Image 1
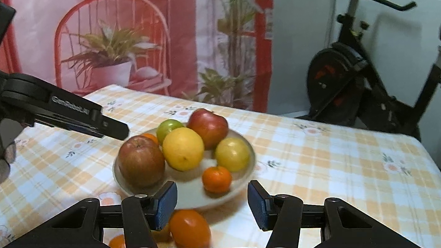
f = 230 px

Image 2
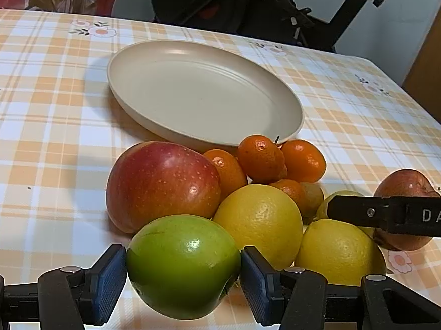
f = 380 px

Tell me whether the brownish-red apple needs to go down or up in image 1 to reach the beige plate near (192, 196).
down

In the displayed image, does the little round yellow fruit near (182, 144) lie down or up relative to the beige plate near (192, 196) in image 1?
up

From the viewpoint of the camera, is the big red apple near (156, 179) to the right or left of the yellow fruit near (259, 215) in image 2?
left

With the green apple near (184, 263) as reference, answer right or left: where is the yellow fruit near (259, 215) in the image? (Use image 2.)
right

